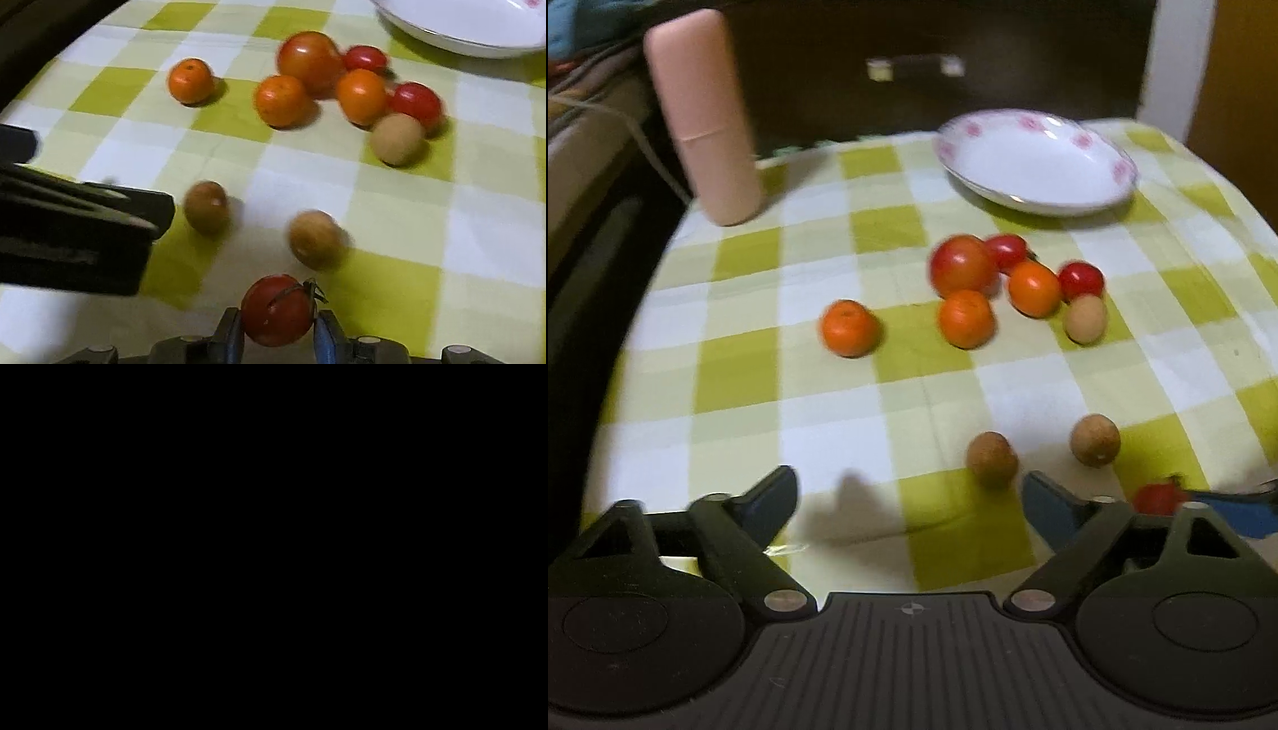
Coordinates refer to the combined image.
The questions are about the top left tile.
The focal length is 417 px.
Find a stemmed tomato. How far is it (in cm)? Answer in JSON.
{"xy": [277, 310], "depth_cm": 13.6}
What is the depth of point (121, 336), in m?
0.187
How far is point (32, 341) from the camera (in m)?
0.186
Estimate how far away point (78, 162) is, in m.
0.255
